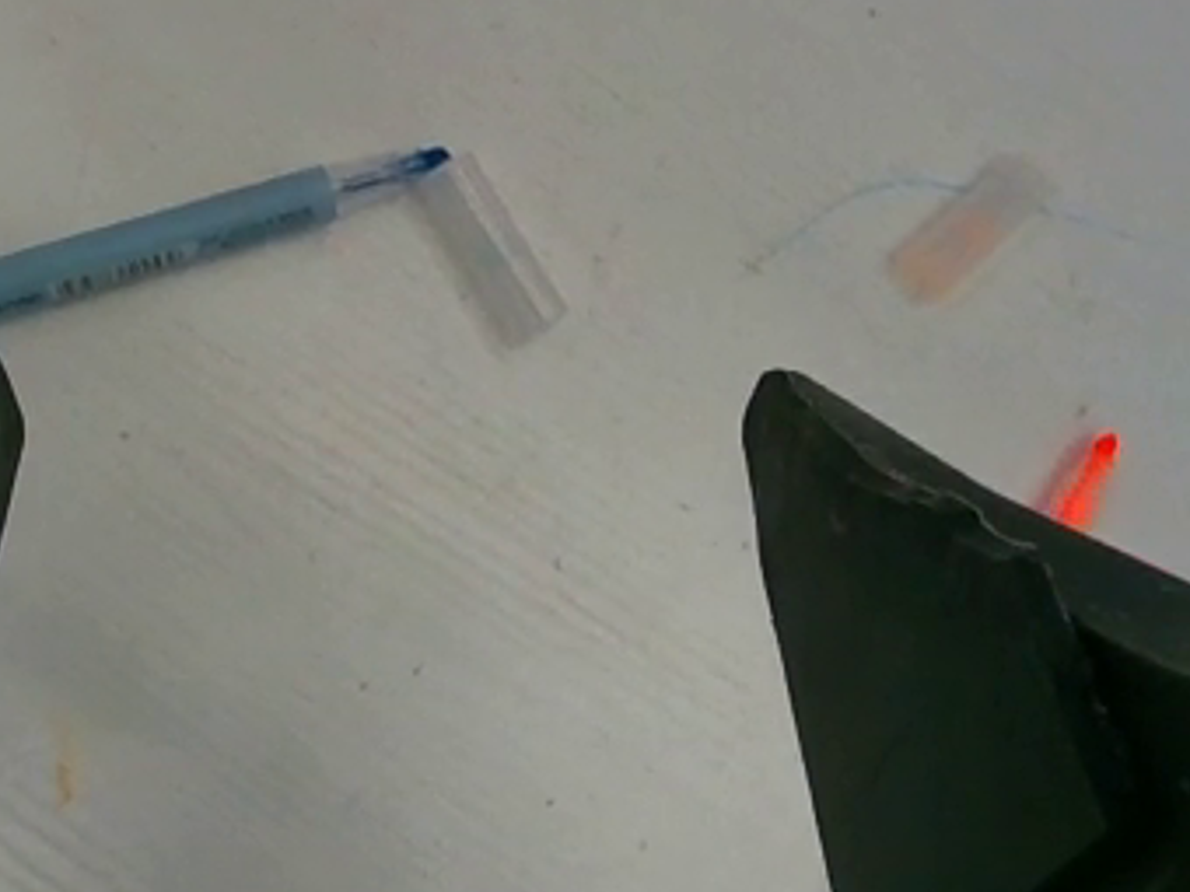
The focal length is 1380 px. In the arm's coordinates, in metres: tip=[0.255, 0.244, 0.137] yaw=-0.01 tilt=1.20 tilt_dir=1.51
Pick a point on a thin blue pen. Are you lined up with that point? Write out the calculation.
Thin blue pen: at (138, 250)
Where the gripper would land if it went straight down: (324, 524)
Offset right in the picture ≈ -0.038 m
Offset up in the picture ≈ 0.050 m
Picture right, in the arm's axes = (cos(yaw), sin(yaw)) = (cos(-0.01), sin(-0.01)) = (1.000, -0.010)
Picture up, in the arm's axes = (-sin(yaw), cos(yaw)) = (0.010, 1.000)
Move = offset right × picture right + offset up × picture up = -0.038 × (1.000, -0.010) + 0.050 × (0.010, 1.000) = (-0.037, 0.050) m
Target = tip + move = (0.255, 0.244) + (-0.037, 0.050) = (0.218, 0.294) m
Distance to move = √((-0.037)² + 0.050²) = 0.062 m
Lined up (within 0.02 m)? 0.062 ≥ 0.02, so no
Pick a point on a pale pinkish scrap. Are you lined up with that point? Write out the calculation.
Pale pinkish scrap: at (960, 232)
Where the gripper would land if it went straight down: (324, 524)
Offset right in the picture ≈ 0.135 m
Offset up in the picture ≈ 0.065 m
Picture right, in the arm's axes = (cos(yaw), sin(yaw)) = (cos(-0.01), sin(-0.01)) = (1.000, -0.010)
Picture up, in the arm's axes = (-sin(yaw), cos(yaw)) = (0.010, 1.000)
Move = offset right × picture right + offset up × picture up = 0.135 × (1.000, -0.010) + 0.065 × (0.010, 1.000) = (0.136, 0.064) m
Target = tip + move = (0.255, 0.244) + (0.136, 0.064) = (0.391, 0.308) m
Distance to move = √(0.136² + 0.064²) = 0.150 m
Lined up (within 0.02 m)? 0.150 ≥ 0.02, so no
